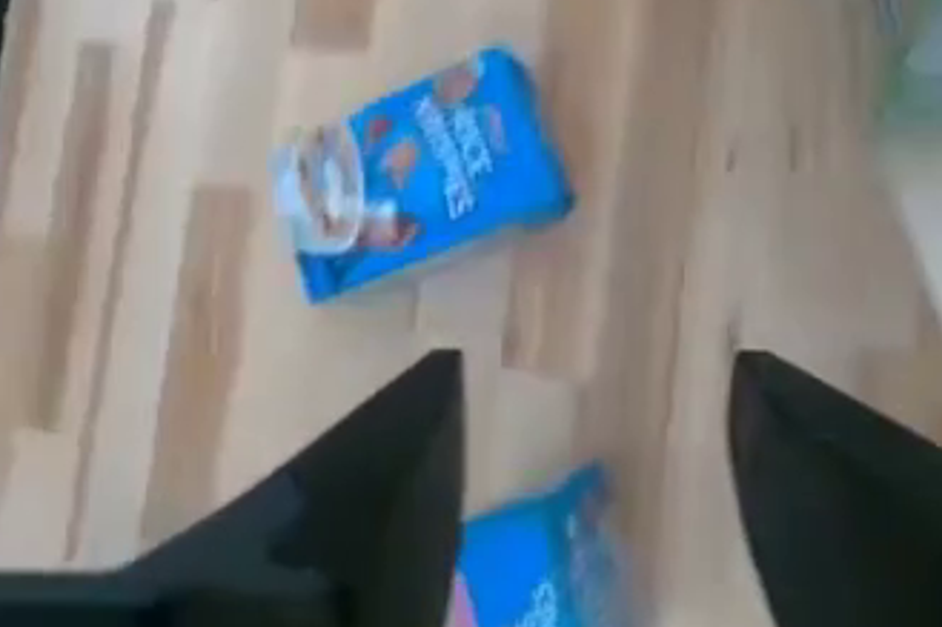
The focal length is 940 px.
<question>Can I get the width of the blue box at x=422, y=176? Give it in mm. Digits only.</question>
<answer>74</answer>
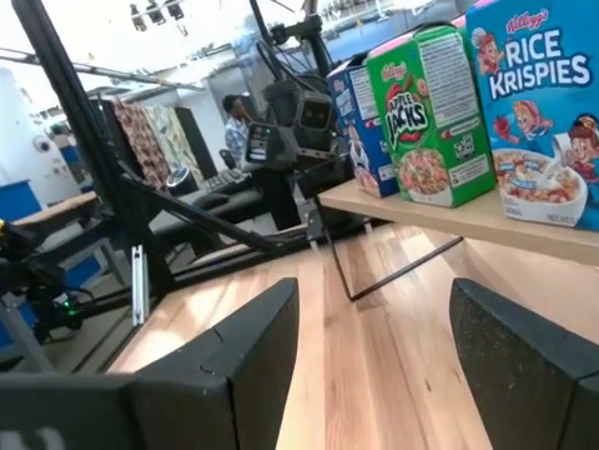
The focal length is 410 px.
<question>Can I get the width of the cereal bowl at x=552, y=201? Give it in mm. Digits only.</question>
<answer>53</answer>
